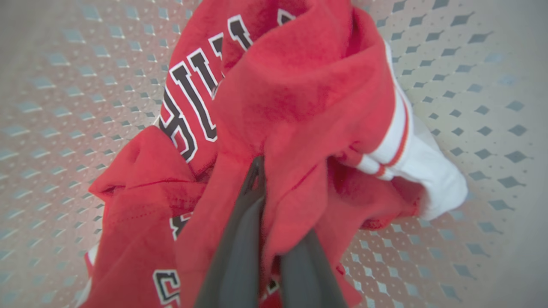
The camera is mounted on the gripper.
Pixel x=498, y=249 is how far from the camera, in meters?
0.084m
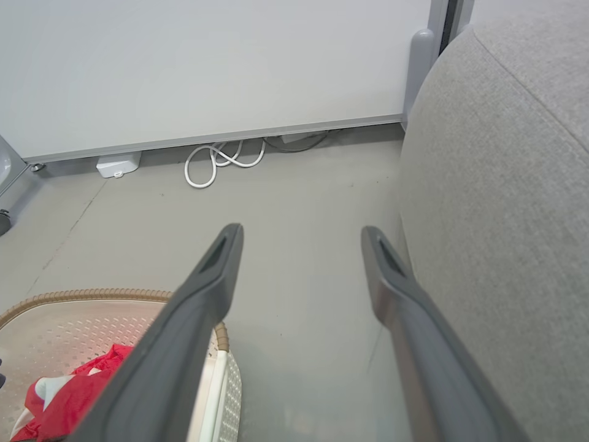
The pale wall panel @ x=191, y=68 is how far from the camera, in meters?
0.570m
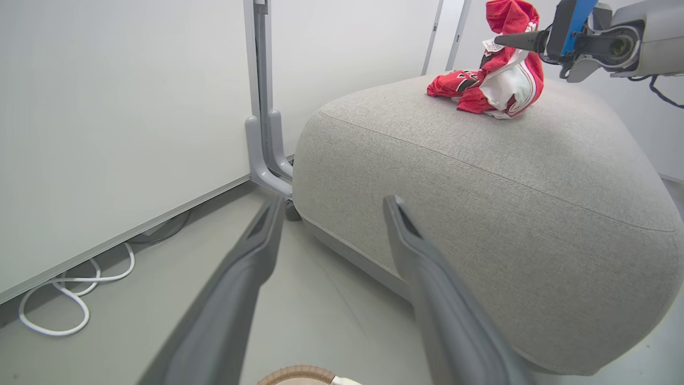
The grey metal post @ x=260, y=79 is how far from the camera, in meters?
0.651m
